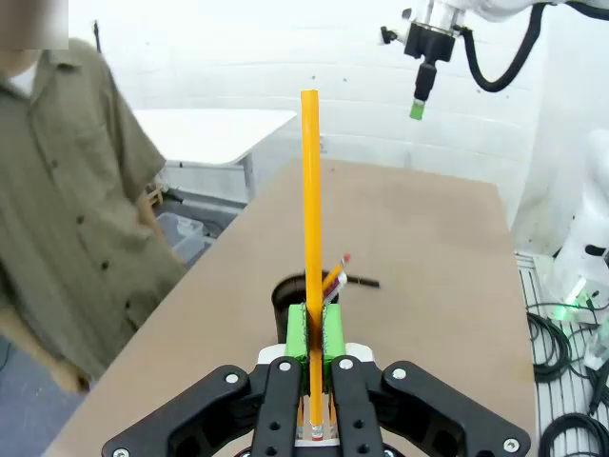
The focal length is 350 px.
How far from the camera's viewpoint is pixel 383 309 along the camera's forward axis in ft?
1.68

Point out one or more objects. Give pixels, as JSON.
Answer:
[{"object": "pencil", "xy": [311, 219]}]

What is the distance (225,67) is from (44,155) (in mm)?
1784

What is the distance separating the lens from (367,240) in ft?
2.15

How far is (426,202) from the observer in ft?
2.50

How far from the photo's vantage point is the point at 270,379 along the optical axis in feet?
0.32

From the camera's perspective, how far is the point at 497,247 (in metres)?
0.62

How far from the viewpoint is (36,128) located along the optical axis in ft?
1.20

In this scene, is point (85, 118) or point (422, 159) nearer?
point (85, 118)

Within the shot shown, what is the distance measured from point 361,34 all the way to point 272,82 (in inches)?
23.39

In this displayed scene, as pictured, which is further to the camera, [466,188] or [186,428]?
[466,188]

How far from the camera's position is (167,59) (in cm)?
200.5

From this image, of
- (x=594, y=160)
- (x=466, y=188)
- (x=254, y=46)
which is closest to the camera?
(x=594, y=160)

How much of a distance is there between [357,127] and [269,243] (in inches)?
54.43

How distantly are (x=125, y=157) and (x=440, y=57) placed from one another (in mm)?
578

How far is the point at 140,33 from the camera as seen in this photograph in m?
1.94

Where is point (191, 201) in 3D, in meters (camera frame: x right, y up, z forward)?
(-0.843, 0.240, 2.489)

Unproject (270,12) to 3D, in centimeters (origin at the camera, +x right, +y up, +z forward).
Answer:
(-18.6, 121.7, 163.5)
